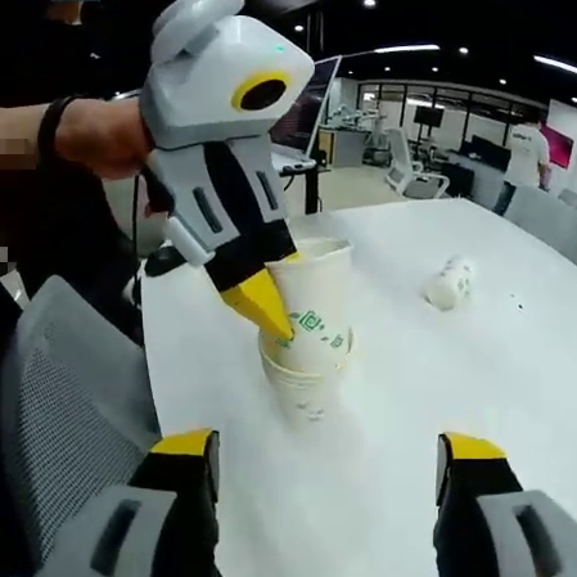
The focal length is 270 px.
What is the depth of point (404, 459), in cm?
22.7
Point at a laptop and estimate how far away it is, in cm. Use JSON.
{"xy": [294, 131], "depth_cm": 51.3}
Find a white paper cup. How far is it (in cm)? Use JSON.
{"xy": [312, 282], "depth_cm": 15.6}
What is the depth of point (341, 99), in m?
4.836
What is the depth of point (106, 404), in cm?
20.3
